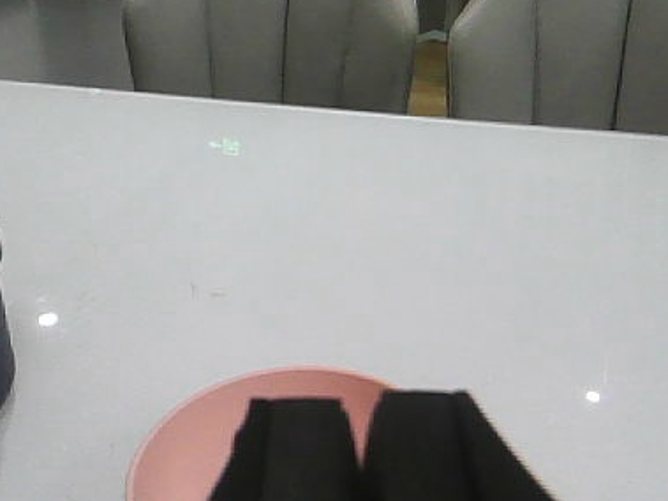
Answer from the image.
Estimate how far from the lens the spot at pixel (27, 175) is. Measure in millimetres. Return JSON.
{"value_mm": 791}
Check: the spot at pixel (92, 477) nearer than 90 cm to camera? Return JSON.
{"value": true}
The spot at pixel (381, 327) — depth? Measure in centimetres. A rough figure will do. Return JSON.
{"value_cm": 55}
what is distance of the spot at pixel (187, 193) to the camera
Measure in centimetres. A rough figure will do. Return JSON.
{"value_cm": 75}
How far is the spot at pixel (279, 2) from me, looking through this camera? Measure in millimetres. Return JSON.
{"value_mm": 1359}
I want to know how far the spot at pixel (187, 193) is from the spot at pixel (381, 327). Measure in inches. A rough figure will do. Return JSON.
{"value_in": 10}
